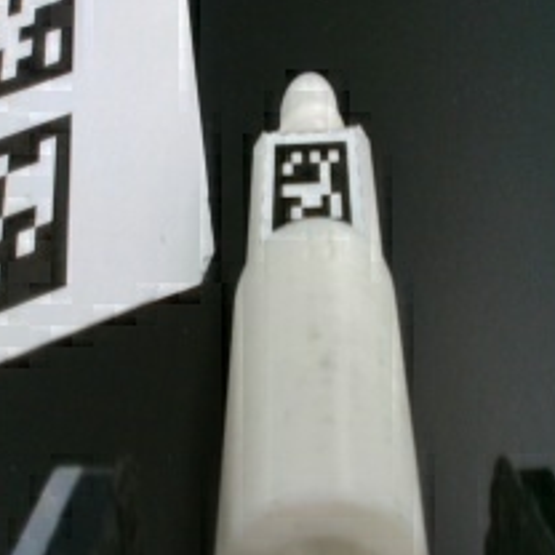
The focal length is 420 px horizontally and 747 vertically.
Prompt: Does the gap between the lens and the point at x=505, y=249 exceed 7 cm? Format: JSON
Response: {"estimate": true}

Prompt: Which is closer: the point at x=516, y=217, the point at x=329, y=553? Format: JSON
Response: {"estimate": "point at x=329, y=553"}

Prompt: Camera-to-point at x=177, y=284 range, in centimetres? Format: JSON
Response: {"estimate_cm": 14.0}

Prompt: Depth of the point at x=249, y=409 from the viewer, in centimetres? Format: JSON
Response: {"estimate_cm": 8.2}

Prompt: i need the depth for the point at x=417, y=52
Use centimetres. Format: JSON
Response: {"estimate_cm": 16.8}

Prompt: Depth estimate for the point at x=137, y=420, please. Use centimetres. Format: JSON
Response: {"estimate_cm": 12.6}

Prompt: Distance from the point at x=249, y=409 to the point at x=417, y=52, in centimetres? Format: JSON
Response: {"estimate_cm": 12.4}

